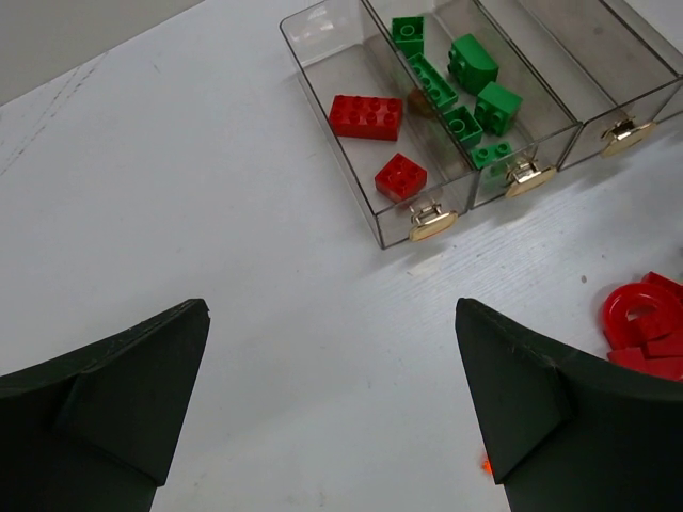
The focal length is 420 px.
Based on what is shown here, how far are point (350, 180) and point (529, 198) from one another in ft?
0.50

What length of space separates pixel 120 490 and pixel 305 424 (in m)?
0.23

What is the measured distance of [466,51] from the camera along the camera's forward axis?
0.36m

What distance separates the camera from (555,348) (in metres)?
0.10

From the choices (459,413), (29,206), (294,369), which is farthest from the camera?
(29,206)

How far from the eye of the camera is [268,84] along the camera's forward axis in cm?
43.3

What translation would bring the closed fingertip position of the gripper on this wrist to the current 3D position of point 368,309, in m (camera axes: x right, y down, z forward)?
(0.025, 0.022, 0.184)

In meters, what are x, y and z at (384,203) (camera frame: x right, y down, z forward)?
(0.035, -0.051, 0.363)

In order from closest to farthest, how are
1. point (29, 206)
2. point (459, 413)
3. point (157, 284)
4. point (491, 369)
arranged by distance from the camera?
1. point (491, 369)
2. point (459, 413)
3. point (157, 284)
4. point (29, 206)

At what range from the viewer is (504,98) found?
13.48 inches

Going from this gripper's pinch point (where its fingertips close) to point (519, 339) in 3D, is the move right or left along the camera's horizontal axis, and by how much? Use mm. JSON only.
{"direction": "right", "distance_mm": 48}

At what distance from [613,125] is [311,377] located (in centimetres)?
29.6

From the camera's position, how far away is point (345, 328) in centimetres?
33.2

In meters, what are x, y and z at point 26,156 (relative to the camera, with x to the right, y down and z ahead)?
(-0.349, -0.116, 0.453)

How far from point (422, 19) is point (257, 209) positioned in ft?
0.79

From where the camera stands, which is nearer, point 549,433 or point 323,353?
point 549,433

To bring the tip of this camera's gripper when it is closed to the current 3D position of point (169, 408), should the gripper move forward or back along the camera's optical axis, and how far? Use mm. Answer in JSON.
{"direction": "back", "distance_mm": 30}

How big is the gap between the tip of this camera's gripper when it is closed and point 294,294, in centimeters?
20.2

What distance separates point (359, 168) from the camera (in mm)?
380

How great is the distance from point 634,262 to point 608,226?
33 millimetres

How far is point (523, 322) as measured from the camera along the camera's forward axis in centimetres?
31.1

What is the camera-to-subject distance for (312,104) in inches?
16.05

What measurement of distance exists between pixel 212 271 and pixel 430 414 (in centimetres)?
21.6

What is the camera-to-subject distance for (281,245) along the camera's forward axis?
0.37m

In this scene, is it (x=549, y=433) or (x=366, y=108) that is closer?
(x=549, y=433)

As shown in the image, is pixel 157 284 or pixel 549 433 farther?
pixel 157 284

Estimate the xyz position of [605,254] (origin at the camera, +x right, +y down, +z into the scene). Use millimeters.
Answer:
(201, -6, 318)
